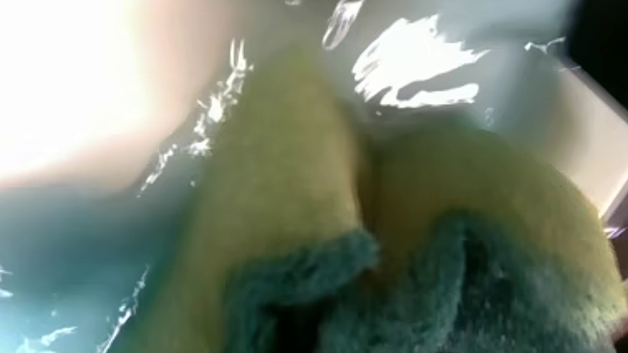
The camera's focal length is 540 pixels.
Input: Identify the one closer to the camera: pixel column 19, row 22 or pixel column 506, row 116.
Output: pixel column 19, row 22
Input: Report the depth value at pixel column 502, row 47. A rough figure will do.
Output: Pixel column 502, row 47 sits about 9 centimetres away.
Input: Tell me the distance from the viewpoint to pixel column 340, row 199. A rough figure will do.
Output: Maybe 9 centimetres.
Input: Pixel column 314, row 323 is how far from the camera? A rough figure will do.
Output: Somewhere near 8 centimetres.
